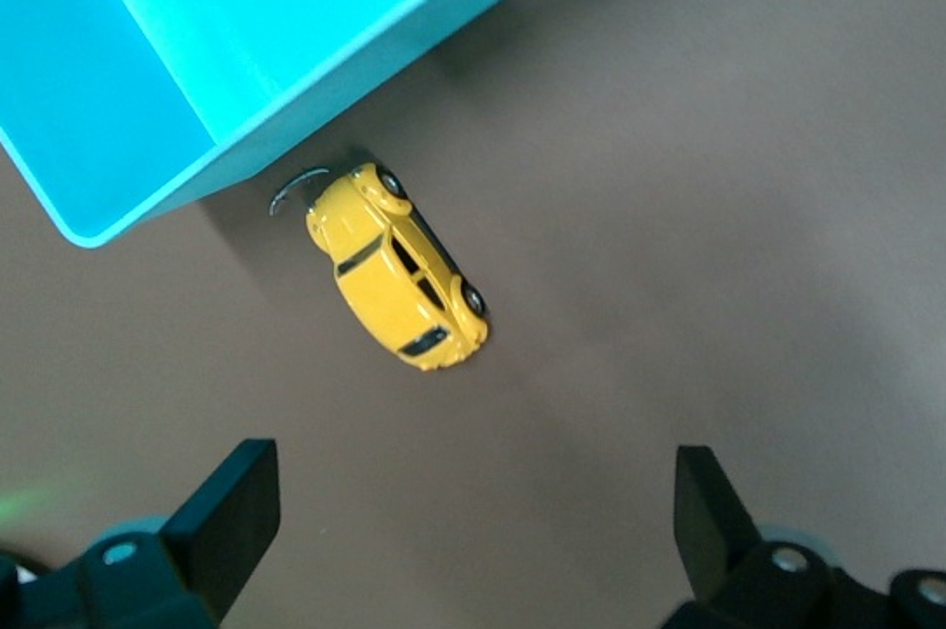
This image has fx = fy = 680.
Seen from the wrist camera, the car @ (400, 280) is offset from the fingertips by 4.4 cm to the left.
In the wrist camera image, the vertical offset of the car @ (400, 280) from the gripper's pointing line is 2.6 cm up.
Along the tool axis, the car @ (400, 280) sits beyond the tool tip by 14.2 cm.
